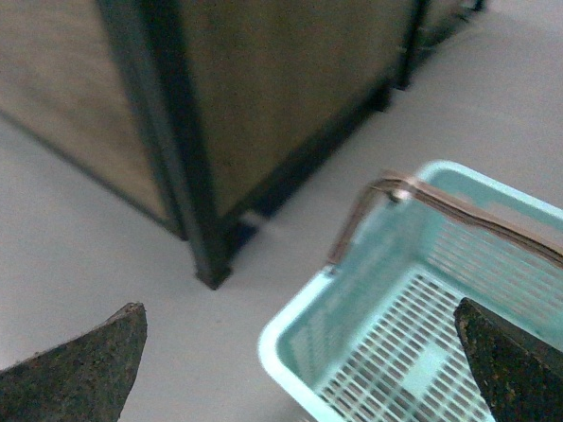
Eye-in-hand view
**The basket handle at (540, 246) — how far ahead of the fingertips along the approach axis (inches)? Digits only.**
5.2

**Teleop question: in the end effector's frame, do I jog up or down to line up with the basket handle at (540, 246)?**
down

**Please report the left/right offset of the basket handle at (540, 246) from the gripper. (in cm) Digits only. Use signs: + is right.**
17.8

